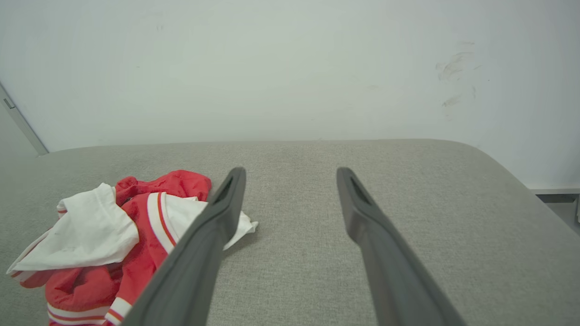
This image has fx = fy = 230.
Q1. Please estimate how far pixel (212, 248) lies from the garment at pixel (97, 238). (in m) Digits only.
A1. 0.241

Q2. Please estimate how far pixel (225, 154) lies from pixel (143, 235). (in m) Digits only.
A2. 0.246

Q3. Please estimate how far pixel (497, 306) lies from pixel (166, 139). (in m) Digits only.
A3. 0.836

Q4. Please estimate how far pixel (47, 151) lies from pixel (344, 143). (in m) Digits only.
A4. 1.113

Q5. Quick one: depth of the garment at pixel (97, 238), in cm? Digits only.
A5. 22.8

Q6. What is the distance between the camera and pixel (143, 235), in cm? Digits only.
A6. 24.4

